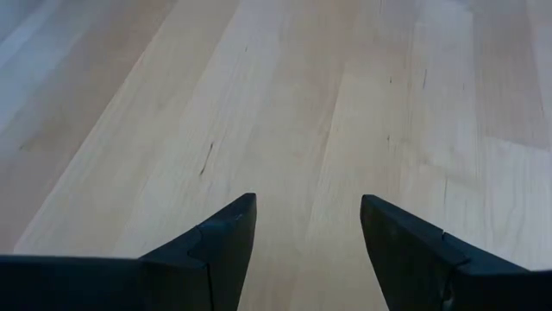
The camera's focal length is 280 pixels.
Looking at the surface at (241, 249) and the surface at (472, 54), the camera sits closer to the surface at (241, 249).
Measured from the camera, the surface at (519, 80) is 20 centimeters away.
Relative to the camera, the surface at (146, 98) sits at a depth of 17 centimeters.
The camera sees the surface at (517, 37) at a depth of 22 centimeters.
